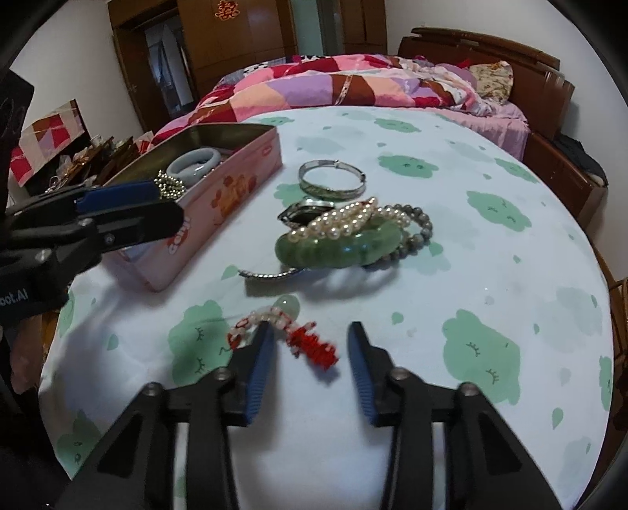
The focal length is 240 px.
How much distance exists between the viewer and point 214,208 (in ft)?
0.598

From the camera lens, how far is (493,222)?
0.523ft

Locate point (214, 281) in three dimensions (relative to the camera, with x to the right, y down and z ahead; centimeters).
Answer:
(-6.4, 1.0, 15.8)

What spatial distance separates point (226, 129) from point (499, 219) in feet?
1.040

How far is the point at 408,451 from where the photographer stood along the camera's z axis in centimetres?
4.4

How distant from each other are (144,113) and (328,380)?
375.4cm

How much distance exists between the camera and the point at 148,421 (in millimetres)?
49

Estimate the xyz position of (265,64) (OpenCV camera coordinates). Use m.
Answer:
(-0.343, -1.698, 1.445)

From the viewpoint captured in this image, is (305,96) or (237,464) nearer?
(237,464)

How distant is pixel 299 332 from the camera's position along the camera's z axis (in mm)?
120

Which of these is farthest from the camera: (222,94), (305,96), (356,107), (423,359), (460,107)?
(222,94)

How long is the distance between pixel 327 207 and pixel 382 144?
17.3 centimetres

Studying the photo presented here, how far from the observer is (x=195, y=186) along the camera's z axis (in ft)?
0.510

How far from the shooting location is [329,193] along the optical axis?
7.81 inches

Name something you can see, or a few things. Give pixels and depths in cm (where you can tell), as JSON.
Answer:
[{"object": "silver bangle", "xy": [331, 182]}, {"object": "red tassel", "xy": [316, 347], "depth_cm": 11.2}, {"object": "watch", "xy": [303, 211], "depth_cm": 15.3}, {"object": "green jade bangle", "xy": [337, 246]}]

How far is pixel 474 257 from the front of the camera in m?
0.143

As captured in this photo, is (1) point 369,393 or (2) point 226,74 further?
(2) point 226,74

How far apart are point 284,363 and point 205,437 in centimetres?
7.1
